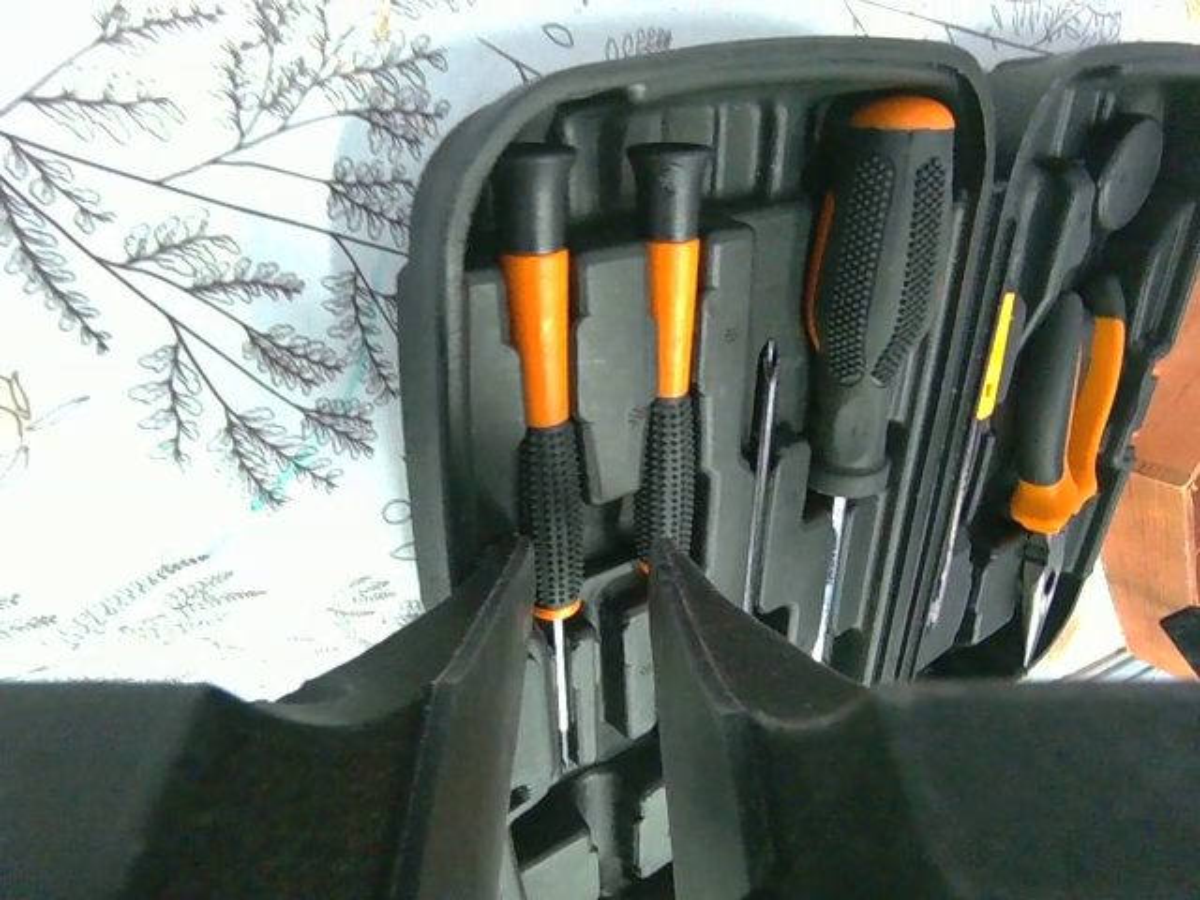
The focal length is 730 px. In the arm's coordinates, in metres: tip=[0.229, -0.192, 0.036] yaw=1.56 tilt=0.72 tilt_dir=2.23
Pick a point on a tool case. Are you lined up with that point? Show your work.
Tool case: pixel (930, 600)
Spot straight below the gripper: (574, 542)
Offset right in the picture: about 0.144 m
Offset up in the picture: about -0.072 m
Picture right, in the arm's axes = (cos(yaw), sin(yaw)) = (cos(1.56), sin(1.56)) = (0.011, 1.000)
Picture up, in the arm's axes = (-sin(yaw), cos(yaw)) = (-1.000, 0.011)
Move = offset right * picture right + offset up * picture up = 0.144 * (0.011, 1.000) + (-0.072) * (-1.000, 0.011) = (0.074, 0.143) m
Target = tip + move = (0.229, -0.192) + (0.074, 0.143) = (0.303, -0.049) m
Length of the move = sqrt(0.074^2 + 0.143^2) = 0.161 m
Lined up (within 0.02 m)? 0.161 >= 0.02, so no
